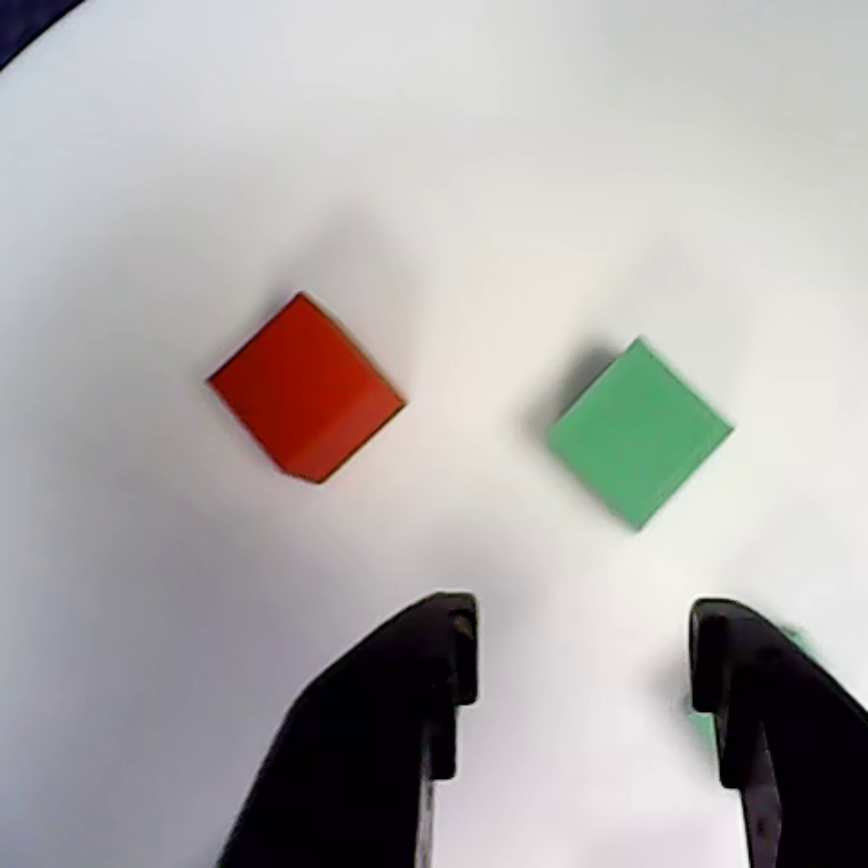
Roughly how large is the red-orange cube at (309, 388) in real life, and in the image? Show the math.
Real size ~ 2.2 cm
Edge pixels: (255, 438), (354, 348)
Size in the image = sqrt((354 - 255)**2 + (438 - 348)**2) = 134 px
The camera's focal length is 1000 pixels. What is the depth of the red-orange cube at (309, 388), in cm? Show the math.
Distance = focal length * real size / size in the image = 1000 * 2.2 / 134 = 16.4 cm
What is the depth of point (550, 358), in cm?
17.4
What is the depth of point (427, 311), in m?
0.18
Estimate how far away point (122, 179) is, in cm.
17.4
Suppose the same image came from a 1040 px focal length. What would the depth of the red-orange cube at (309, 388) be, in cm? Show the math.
Distance = focal length * real size / size in the image = 1040 * 2.2 / 134 = 17.1 cm
